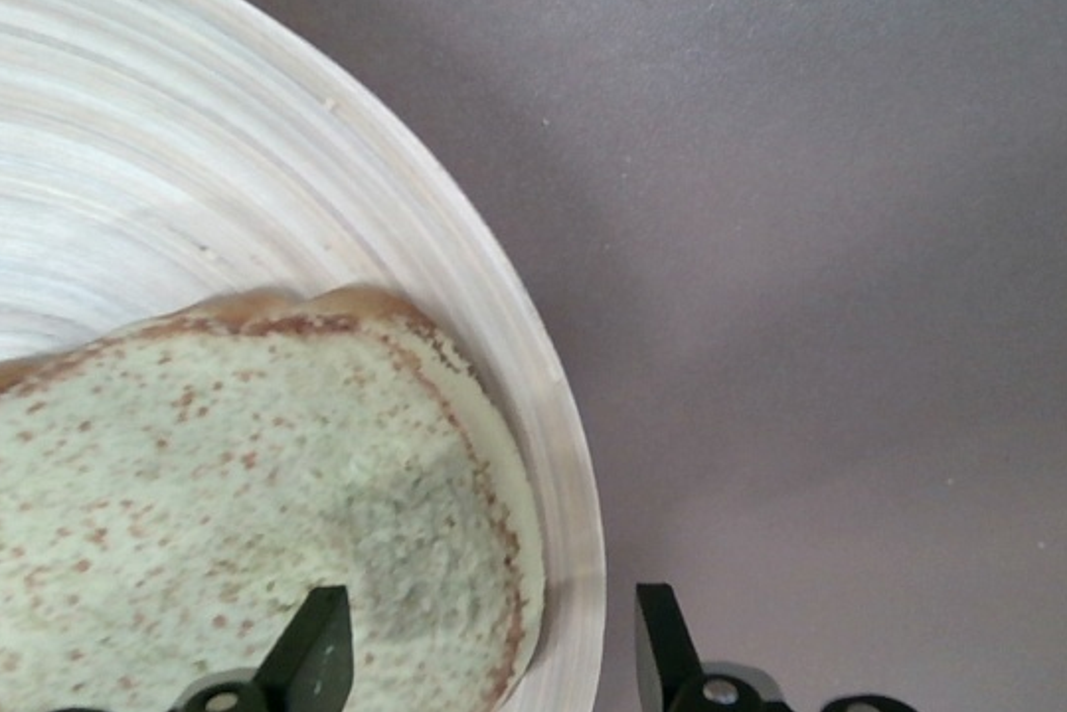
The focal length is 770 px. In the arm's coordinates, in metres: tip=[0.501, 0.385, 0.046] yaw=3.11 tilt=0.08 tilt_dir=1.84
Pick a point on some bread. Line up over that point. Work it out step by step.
Bread: pixel (131, 503)
Where the gripper would land: (493, 601)
Offset right in the picture ≈ -0.078 m
Offset up in the picture ≈ 0.025 m
Picture right, in the arm's axes = (cos(yaw), sin(yaw)) = (cos(3.11), sin(3.11)) = (-1.000, 0.032)
Picture up, in the arm's axes = (-sin(yaw), cos(yaw)) = (-0.032, -1.000)
Move = offset right × picture right + offset up × picture up = -0.078 × (-1.000, 0.032) + 0.025 × (-0.032, -1.000) = (0.077, -0.027) m
New position = tip + move = (0.501, 0.385) + (0.077, -0.027) = (0.578, 0.358) m
Distance to move = √(0.077² + (-0.027)²) = 0.082 m
Already lined up (within 0.02 m)? 0.082 ≥ 0.02, so no
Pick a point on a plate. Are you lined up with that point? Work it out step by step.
Plate: pixel (131, 149)
Where the gripper would land: (493, 601)
Offset right in the picture ≈ -0.075 m
Offset up in the picture ≈ 0.100 m
Picture right, in the arm's axes = (cos(yaw), sin(yaw)) = (cos(3.11), sin(3.11)) = (-1.000, 0.032)
Picture up, in the arm's axes = (-sin(yaw), cos(yaw)) = (-0.032, -1.000)
Move = offset right × picture right + offset up × picture up = -0.075 × (-1.000, 0.032) + 0.100 × (-0.032, -1.000) = (0.072, -0.102) m
New position = tip + move = (0.501, 0.385) + (0.072, -0.102) = (0.573, 0.283) m
Distance to move = √(0.072² + (-0.102)²) = 0.125 m
Lined up (within 0.02 m)? 0.125 ≥ 0.02, so no
